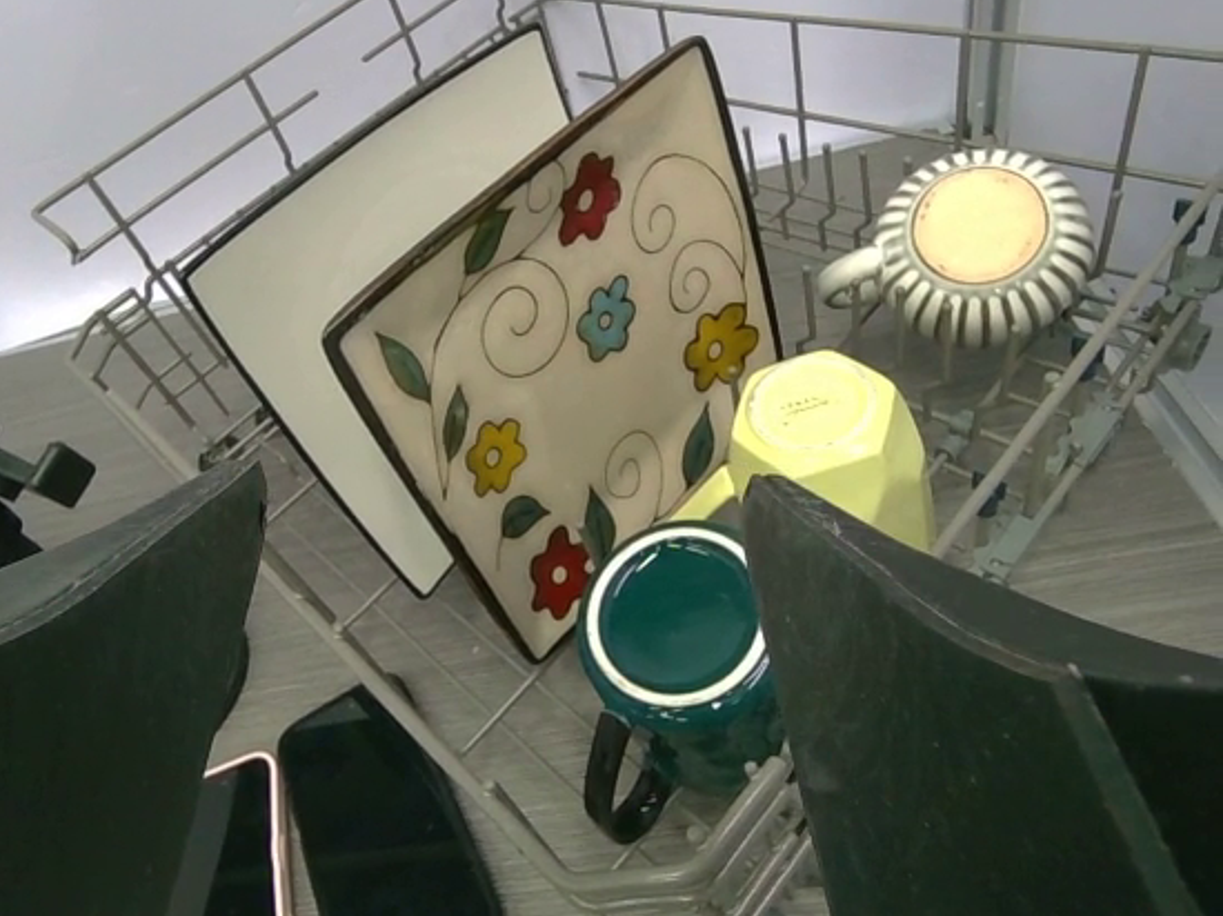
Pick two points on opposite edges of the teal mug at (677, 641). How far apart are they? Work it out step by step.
Physical size ≈ 9.9 cm
Edge pixels: (673, 523), (684, 785)
Size in pixels = √((684 - 673)² + (785 - 523)²) = 262 px
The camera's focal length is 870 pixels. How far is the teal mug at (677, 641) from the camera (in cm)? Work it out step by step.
Depth = focal length × physical size / size in pixels = 870 × 9.9 / 262 = 32.9 cm
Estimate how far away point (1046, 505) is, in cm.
36.3
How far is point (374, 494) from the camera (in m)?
0.431
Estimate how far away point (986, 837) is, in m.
0.072
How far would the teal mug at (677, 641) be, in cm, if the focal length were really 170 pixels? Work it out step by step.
Depth = focal length × physical size / size in pixels = 170 × 9.9 / 262 = 6.4 cm
